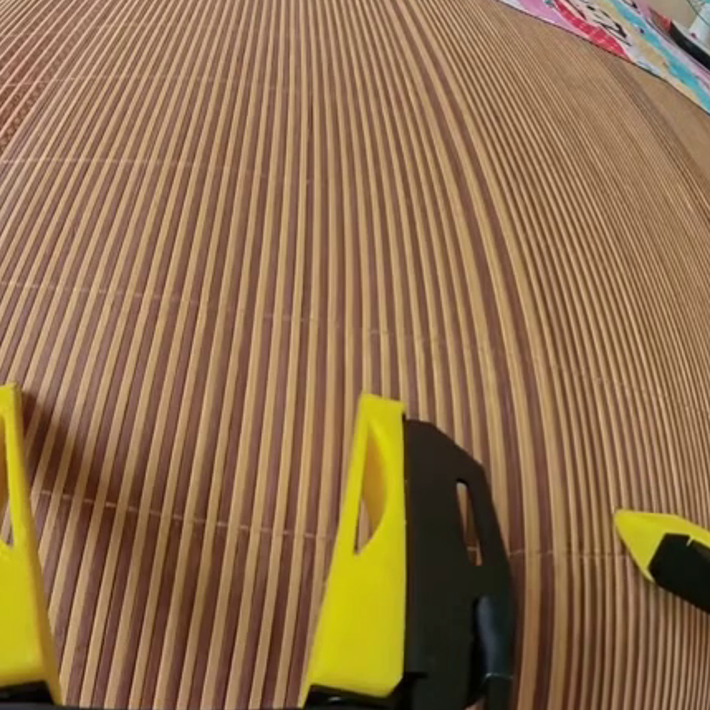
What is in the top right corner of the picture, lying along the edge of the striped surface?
It is a brightly coloured printed sheet or cloth with pink, red, white and blue on it.

If I drew a straight line from the bamboo mat at [249, 215] to the spot at pixel [313, 133], how long would it be in cm?
Approximately 7.8 cm.

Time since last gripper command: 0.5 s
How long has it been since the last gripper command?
0.5 s

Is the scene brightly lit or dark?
The scene is brightly lit, with a soft shadow at the lower left.

Tell me how far into the scene the bamboo mat at [249, 215] sits, measured from the camera. Measure in cm.
Approximately 20.2 cm.

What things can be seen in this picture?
striped mat, yellow-and-black gripper parts, colourful printed material

